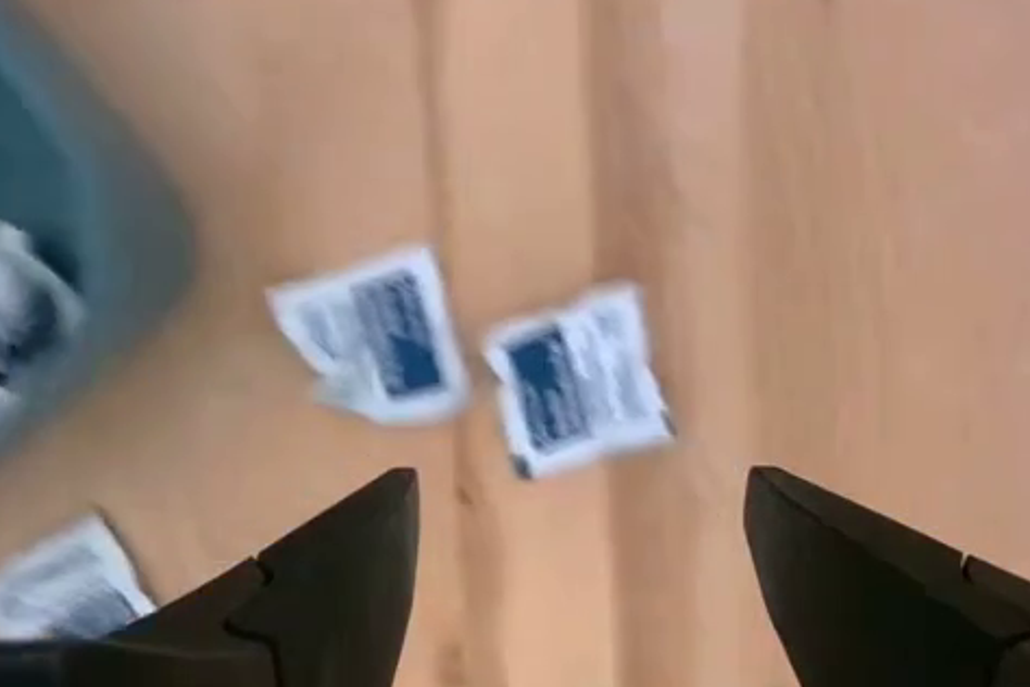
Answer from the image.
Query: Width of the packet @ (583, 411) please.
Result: Around 4.4 cm.
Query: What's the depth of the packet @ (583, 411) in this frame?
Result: Around 20.5 cm.
